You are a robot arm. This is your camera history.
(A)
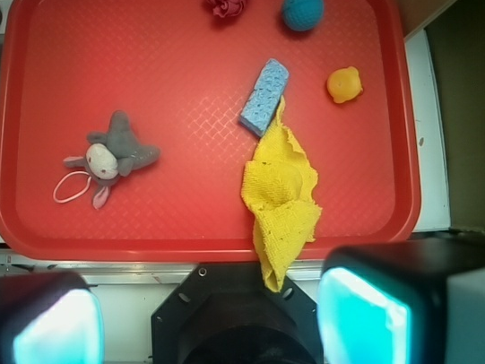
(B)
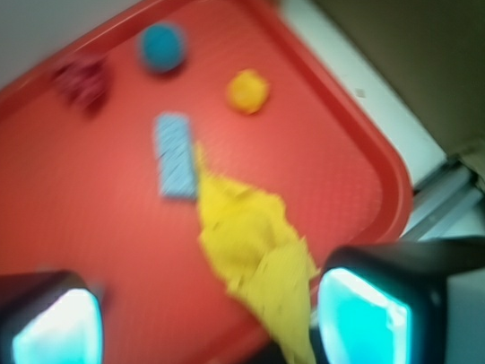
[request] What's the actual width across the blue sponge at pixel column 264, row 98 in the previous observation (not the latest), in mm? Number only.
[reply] 26
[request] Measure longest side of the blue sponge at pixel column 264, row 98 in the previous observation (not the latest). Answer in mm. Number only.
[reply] 68
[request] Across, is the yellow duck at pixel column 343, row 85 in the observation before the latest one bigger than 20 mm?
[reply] Yep.
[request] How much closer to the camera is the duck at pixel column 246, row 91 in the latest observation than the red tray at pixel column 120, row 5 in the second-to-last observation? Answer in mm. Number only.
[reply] 48
